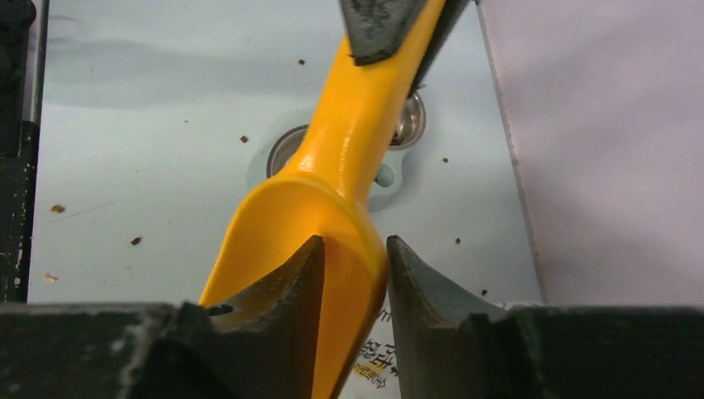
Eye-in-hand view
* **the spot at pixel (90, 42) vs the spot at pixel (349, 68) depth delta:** 13.2 in.
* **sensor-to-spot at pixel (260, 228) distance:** 5.7 in.
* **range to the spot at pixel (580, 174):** 22.4 in.
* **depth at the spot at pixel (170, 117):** 17.9 in.
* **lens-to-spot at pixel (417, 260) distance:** 4.3 in.
